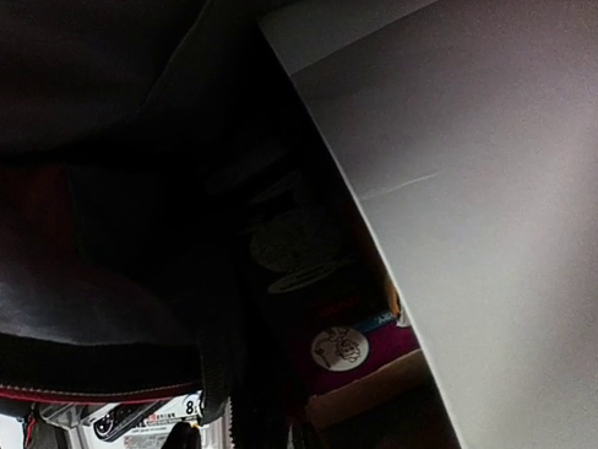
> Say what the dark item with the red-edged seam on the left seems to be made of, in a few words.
Dark fabric
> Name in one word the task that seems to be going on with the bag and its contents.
Packing
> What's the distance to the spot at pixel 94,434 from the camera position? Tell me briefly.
32.0 cm, roughly.
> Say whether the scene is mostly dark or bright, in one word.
Dark
